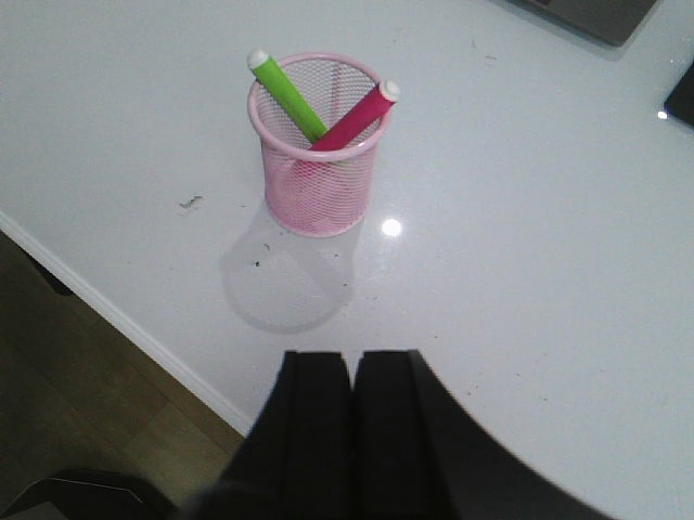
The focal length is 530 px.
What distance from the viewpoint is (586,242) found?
16.21 inches

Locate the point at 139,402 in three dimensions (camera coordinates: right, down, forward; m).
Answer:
(-0.414, 0.314, 1.090)

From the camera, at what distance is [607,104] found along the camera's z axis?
0.486m

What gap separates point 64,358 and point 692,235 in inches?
44.74

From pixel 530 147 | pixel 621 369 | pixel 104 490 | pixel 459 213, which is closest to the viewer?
pixel 621 369

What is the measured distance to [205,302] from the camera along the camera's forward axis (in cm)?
37.0

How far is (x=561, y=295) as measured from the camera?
0.388m

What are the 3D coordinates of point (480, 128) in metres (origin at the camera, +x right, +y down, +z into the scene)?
(0.119, -0.103, 0.463)

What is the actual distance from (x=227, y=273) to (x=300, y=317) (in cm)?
6.3

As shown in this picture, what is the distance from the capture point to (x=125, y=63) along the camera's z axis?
477 millimetres

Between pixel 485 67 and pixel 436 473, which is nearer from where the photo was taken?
pixel 436 473

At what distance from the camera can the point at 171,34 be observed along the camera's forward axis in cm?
50.0

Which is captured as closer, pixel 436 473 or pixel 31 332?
pixel 436 473

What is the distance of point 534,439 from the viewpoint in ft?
1.106

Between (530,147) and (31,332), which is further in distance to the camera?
(31,332)

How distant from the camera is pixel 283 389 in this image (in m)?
0.102

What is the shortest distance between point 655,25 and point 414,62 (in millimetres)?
261

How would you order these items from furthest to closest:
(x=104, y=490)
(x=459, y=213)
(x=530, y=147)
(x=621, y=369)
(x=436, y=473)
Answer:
(x=104, y=490), (x=530, y=147), (x=459, y=213), (x=621, y=369), (x=436, y=473)

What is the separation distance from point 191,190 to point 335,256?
125 millimetres

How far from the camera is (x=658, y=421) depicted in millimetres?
347

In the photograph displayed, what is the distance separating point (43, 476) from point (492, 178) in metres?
1.024

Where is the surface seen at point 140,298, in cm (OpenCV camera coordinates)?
(-14.0, 3.5, 36.9)

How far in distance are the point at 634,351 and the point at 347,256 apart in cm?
20.9
